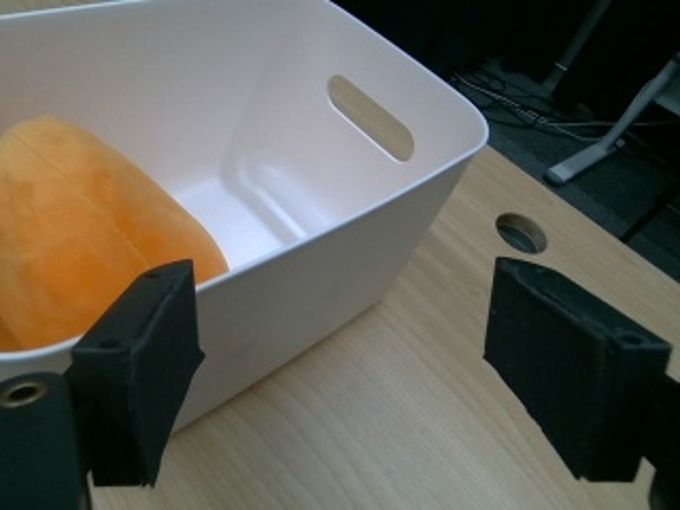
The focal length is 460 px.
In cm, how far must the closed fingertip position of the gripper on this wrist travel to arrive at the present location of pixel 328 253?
7.6

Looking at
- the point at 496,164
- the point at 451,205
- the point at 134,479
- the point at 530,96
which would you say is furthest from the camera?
the point at 530,96

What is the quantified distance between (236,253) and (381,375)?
0.133m

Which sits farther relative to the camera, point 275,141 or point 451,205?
point 451,205

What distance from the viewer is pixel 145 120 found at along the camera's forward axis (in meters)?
0.293

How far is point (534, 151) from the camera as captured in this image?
174.3 cm

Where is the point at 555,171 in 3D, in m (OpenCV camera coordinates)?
(0.731, -0.287, 1.633)

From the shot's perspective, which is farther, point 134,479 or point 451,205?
point 451,205

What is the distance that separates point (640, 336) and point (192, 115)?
0.308 m

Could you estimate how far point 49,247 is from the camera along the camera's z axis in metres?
0.160

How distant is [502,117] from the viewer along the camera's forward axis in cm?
183.2

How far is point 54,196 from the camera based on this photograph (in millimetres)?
165

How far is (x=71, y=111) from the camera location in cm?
25.3

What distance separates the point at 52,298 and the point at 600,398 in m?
0.168

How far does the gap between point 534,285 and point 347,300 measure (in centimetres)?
18.3

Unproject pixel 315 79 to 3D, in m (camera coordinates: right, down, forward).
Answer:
(-0.018, -0.124, 0.325)

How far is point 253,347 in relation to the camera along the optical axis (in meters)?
0.215

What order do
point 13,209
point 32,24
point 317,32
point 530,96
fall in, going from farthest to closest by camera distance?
point 530,96, point 317,32, point 32,24, point 13,209

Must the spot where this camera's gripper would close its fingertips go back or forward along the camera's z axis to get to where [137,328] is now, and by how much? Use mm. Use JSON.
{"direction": "back", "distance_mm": 45}

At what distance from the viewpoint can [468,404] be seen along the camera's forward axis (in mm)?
310

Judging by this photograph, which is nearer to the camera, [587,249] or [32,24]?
[32,24]

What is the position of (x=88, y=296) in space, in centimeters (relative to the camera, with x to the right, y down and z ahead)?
(-9.2, 1.5, 16.2)

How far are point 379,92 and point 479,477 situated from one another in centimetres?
24.3

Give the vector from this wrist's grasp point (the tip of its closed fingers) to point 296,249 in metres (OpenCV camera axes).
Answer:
(-0.015, -0.008, 0.051)

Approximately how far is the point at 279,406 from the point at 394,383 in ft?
0.255

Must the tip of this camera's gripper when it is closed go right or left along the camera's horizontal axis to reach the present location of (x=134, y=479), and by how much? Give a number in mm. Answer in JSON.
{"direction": "left", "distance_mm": 30}

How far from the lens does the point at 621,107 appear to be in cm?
185.9
